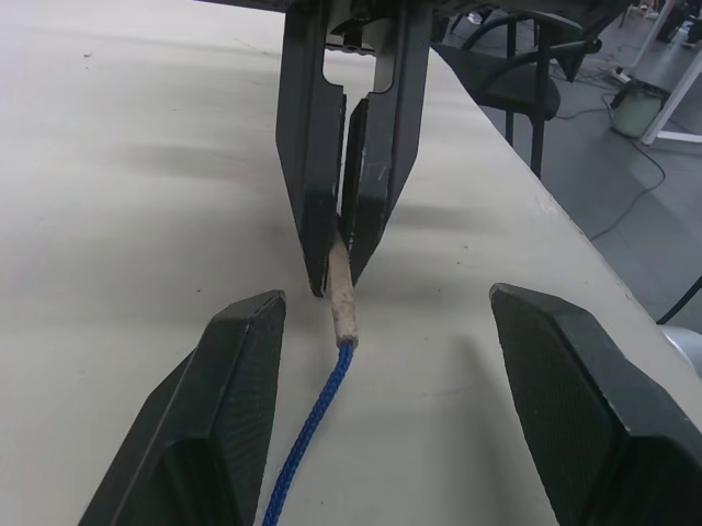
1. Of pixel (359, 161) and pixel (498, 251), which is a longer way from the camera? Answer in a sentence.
Pixel (498, 251) is deeper.
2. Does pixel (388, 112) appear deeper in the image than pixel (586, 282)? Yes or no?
No.
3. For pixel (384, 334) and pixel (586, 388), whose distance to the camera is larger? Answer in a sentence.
Pixel (384, 334) is further away.
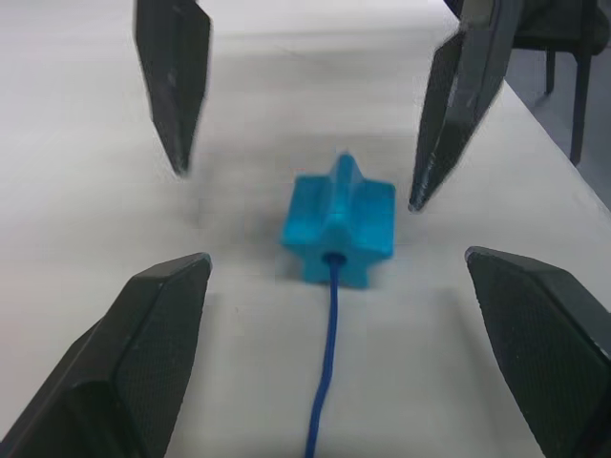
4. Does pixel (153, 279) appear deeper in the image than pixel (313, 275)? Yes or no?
No.
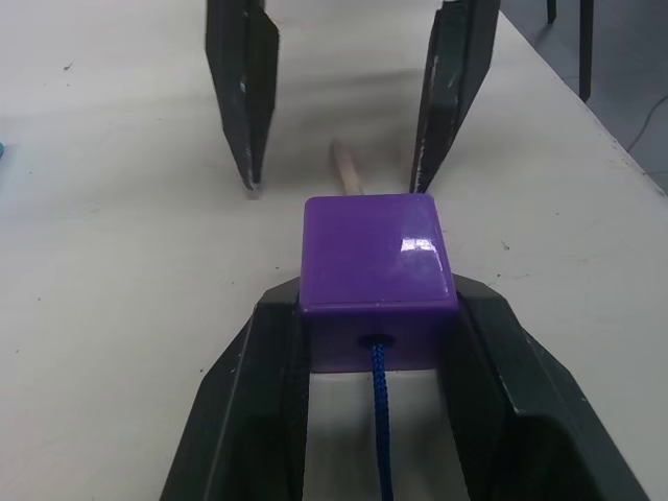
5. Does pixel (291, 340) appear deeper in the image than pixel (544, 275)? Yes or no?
No.
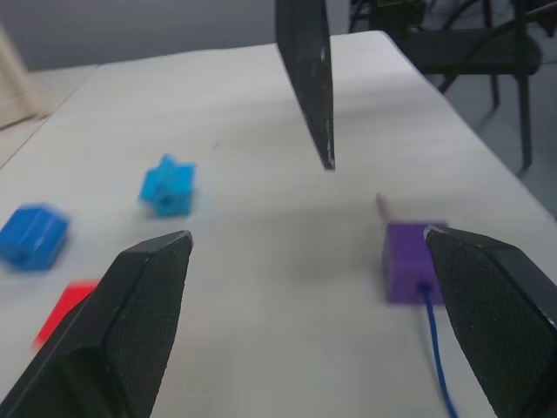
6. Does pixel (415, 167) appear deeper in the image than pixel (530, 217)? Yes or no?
Yes.
